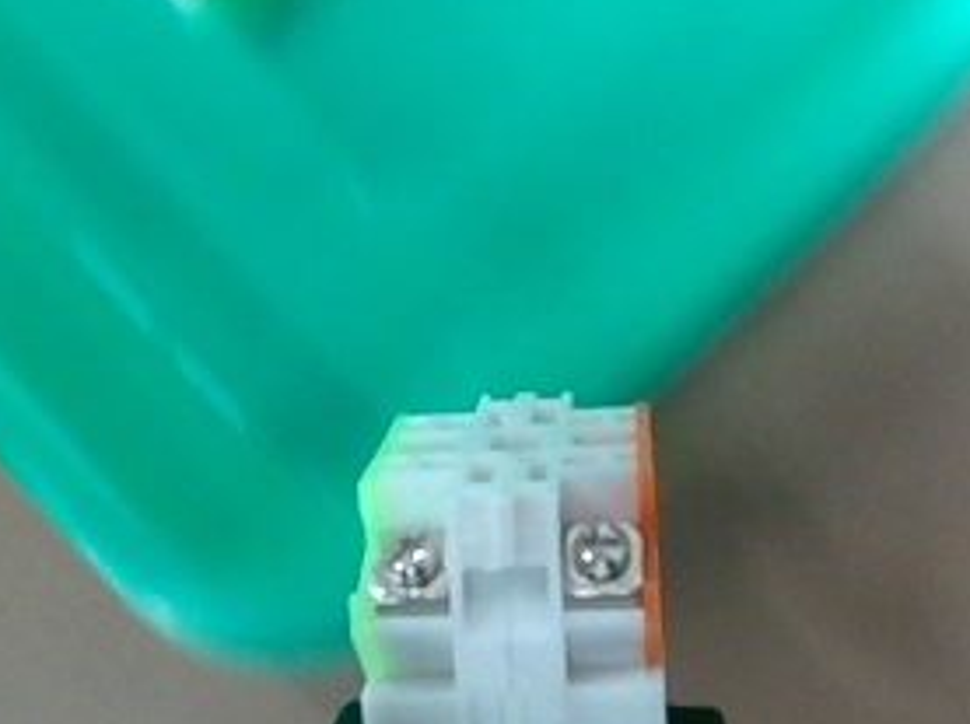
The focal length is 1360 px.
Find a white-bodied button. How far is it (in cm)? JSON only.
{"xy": [506, 627], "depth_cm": 12.6}
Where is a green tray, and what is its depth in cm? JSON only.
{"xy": [950, 47], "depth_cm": 19.2}
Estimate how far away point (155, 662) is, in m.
0.283
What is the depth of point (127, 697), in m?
0.286
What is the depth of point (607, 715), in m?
0.127
